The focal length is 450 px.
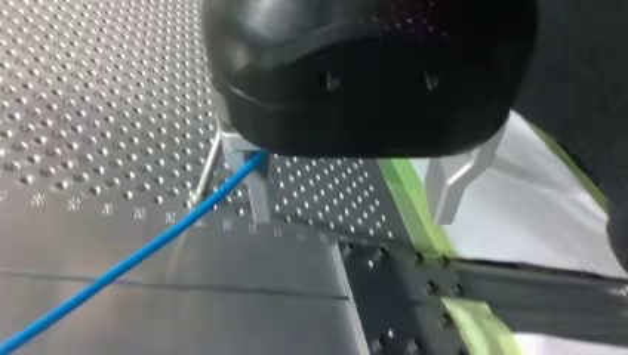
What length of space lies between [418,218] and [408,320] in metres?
0.132

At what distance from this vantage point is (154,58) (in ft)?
1.474

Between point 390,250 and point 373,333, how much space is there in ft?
0.308

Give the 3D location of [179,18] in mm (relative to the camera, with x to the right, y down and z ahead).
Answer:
(-164, -204, 532)

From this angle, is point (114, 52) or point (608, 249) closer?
point (114, 52)

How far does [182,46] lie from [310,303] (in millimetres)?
327

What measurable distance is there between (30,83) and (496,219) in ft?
1.542

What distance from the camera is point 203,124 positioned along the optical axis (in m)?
0.405

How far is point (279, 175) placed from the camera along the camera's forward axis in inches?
15.72

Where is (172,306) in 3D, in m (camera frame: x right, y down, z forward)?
(-0.087, 0.068, 0.267)

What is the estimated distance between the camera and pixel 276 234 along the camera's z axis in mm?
346

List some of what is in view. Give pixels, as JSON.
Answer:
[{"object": "cable", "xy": [148, 247]}]

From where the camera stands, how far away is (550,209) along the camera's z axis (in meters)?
0.605

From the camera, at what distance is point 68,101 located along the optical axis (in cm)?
35.5

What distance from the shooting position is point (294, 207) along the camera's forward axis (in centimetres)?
37.6

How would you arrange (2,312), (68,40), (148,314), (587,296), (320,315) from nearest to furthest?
(2,312)
(148,314)
(320,315)
(68,40)
(587,296)

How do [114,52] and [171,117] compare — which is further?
[114,52]

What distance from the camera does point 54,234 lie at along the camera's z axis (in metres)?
0.268
